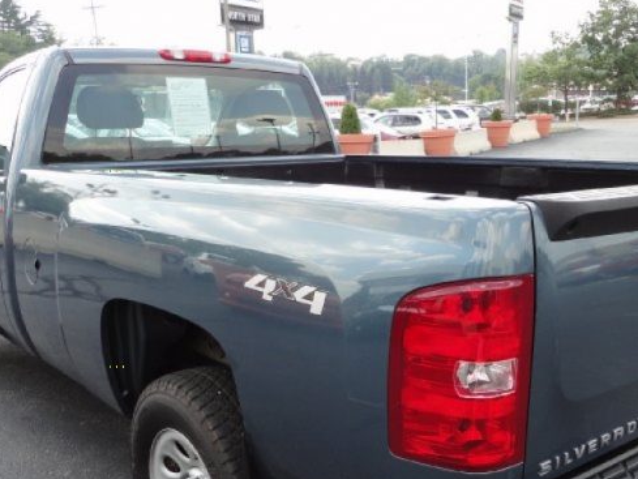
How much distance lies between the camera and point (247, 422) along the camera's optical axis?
7.08 feet

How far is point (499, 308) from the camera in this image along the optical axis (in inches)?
64.3

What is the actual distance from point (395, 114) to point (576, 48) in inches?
1484

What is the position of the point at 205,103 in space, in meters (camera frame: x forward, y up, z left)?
(4.06, 0.71, 0.59)

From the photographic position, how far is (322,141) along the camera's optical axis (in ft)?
15.1

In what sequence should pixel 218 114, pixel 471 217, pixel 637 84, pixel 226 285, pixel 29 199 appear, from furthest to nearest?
pixel 637 84
pixel 218 114
pixel 29 199
pixel 226 285
pixel 471 217

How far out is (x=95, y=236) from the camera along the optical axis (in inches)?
110

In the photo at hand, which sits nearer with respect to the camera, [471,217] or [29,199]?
[471,217]

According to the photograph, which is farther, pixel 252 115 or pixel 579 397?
pixel 252 115

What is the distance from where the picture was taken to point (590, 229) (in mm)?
1731

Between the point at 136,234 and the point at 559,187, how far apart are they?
2.20m

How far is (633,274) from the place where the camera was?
6.01 ft

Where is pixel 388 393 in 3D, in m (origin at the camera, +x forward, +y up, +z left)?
(1.72, -0.36, -0.16)

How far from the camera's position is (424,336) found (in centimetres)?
167

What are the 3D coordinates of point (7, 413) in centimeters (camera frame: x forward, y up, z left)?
(450, -103, 184)

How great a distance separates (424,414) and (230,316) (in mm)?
698

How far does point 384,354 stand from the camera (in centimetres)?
172

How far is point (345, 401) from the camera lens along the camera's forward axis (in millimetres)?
1810

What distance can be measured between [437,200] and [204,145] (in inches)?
94.0

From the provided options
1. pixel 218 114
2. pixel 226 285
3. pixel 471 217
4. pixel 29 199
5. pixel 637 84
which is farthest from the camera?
pixel 637 84

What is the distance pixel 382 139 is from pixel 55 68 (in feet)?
78.3

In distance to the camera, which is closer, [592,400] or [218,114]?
[592,400]

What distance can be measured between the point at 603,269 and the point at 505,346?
340 millimetres
